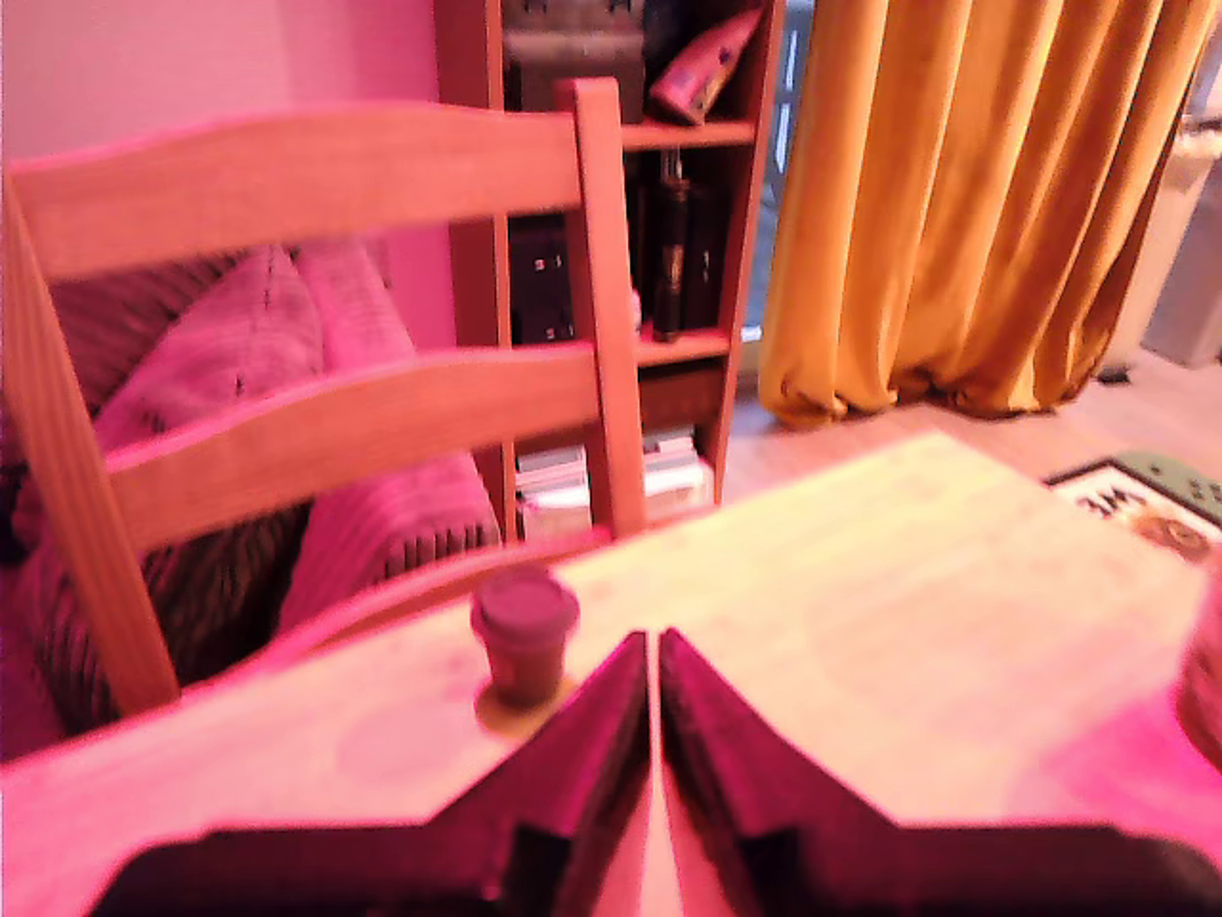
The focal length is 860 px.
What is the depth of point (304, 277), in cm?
98.2
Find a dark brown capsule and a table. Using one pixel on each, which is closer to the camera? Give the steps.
Dark brown capsule: pixel (526, 631), depth ≈ 27.6 cm
Table: pixel (919, 631), depth ≈ 34.1 cm
Compare the depths: 27.6 < 34.1
Closer: dark brown capsule
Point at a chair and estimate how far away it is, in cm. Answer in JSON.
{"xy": [340, 404], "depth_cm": 45.7}
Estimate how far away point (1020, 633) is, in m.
0.34
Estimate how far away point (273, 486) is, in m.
0.45
